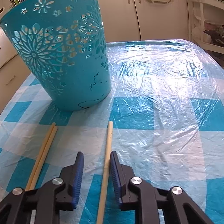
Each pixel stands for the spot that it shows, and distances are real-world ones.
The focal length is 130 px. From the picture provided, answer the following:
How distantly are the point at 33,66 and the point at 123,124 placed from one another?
4.92 inches

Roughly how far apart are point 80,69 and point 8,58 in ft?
4.030

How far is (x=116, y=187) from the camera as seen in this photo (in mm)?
75

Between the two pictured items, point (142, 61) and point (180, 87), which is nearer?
point (180, 87)

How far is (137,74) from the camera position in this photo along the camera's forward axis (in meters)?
0.221

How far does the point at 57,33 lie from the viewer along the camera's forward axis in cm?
10.2

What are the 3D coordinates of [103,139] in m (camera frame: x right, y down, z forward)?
(-0.009, 0.030, 0.144)

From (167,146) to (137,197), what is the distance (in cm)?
7.3

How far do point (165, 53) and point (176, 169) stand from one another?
24.9 centimetres

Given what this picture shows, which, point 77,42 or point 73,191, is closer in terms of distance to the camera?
point 73,191

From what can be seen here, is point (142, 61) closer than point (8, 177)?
No

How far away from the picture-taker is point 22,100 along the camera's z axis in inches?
9.39

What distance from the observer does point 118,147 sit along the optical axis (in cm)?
13.4

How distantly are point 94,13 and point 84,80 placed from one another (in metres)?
0.081

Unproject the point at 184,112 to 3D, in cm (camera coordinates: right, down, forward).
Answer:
(8.9, 0.0, 14.8)

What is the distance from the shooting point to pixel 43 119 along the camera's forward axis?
18.4 centimetres

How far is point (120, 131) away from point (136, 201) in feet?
0.298

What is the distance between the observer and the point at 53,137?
155mm

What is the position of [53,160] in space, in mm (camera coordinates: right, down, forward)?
(-66, 55, 133)

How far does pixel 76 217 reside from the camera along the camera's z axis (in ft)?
0.282

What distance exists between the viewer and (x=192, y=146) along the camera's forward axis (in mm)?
116

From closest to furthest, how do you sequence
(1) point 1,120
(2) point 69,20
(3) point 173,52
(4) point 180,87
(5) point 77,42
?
(2) point 69,20 < (5) point 77,42 < (4) point 180,87 < (1) point 1,120 < (3) point 173,52

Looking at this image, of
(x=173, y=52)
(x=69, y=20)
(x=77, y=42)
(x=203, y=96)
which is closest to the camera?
(x=69, y=20)
